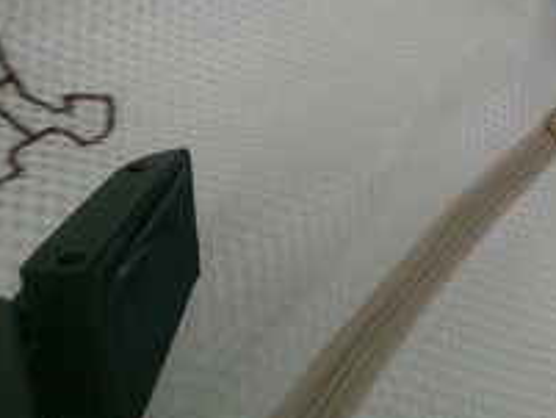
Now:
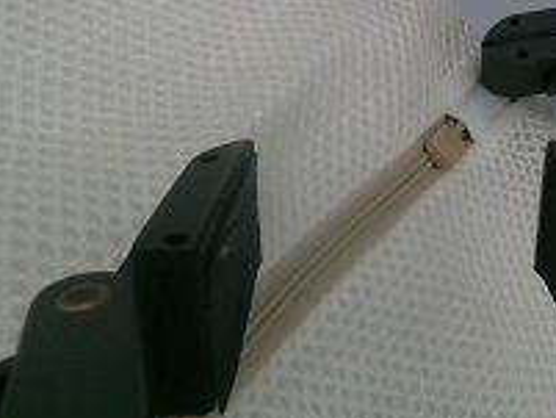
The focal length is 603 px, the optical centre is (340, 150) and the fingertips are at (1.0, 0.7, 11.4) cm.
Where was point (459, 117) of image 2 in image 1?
out of view
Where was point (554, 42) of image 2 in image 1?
out of view
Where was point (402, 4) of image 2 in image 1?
[523, 10]
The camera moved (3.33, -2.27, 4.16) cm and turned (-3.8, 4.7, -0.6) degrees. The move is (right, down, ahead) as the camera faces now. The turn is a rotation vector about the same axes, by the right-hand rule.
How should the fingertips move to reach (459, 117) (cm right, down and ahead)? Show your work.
In image 1: out of view, so can't triangulate
Estimated depth ≈ 19.1 cm
Right of the camera = (x − centre x) × depth ÷ focal length = (459 − 340) × 19.1 ÷ 603 = 3.8 cm
Down from the camera = (y − centre y) × depth ÷ focal length = (117 − 150) × 19.1 ÷ 603 = -1.0 cm
Offset = (right, down, depth) − fingertips = (3.8, -1.0, 19.1) − (1.0, 0.7, 11.4) = (2.8, -1.7, 7.7) cm
Between the fingers? no
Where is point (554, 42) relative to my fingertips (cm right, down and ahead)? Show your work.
In image 1: out of view, so can't triangulate
Estimated depth ≈ 18.4 cm
Right of the camera = (x − centre x) × depth ÷ focal length = (554 − 340) × 18.4 ÷ 603 = 6.5 cm
Down from the camera = (y − centre y) × depth ÷ focal length = (42 − 150) × 18.4 ÷ 603 = -3.3 cm
Offset = (right, down, depth) − fingertips = (6.5, -3.3, 18.4) − (1.0, 0.7, 11.4) = (5.5, -4.0, 7.0) cm
Between the fingers? no
